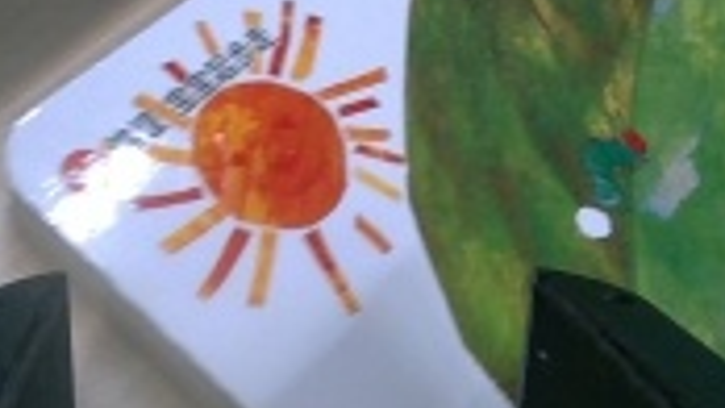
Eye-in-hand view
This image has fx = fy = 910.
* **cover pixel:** (664, 97)
